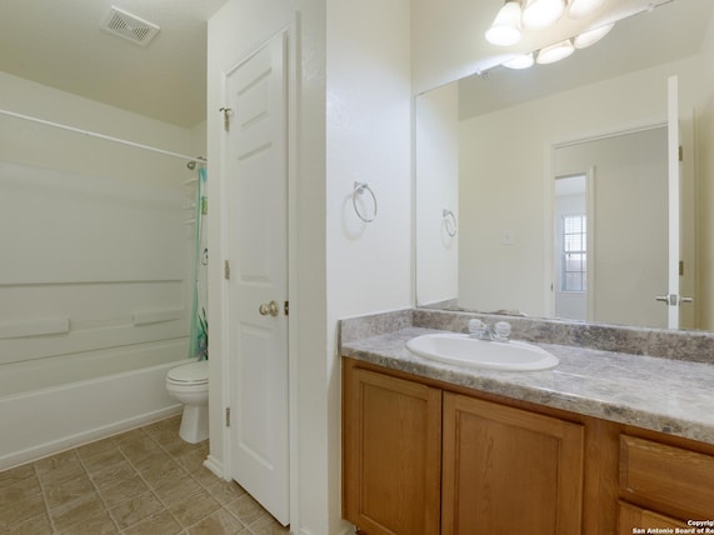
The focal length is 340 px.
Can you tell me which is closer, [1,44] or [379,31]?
[379,31]

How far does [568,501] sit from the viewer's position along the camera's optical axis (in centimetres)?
85

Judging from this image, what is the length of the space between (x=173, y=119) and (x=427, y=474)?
3.38 m

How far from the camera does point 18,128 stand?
228cm

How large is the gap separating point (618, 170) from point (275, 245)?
1.37 metres

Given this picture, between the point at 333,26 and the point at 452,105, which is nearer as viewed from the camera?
the point at 333,26

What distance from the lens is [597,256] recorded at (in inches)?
53.9

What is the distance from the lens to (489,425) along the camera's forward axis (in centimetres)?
96

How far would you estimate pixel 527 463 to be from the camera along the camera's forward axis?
907mm

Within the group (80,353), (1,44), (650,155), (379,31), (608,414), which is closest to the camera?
(608,414)

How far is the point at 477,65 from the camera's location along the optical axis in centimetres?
151

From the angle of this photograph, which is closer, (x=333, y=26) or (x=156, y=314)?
(x=333, y=26)

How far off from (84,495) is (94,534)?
0.32 m

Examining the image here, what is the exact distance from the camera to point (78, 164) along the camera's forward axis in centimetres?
256

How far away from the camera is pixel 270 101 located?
1.45 meters

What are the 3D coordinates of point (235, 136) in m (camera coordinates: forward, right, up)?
(1.65, -0.61, 0.65)

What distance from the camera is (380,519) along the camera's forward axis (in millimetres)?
1210

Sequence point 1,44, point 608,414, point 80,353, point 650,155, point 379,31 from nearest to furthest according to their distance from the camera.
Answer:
point 608,414, point 650,155, point 379,31, point 1,44, point 80,353

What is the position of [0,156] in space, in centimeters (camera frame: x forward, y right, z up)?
(220, -247, 77)

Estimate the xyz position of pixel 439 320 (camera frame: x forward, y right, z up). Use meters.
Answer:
(1.60, 0.38, -0.25)

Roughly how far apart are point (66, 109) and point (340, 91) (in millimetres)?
2546

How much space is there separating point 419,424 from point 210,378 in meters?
1.25

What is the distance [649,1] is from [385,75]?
3.04 feet
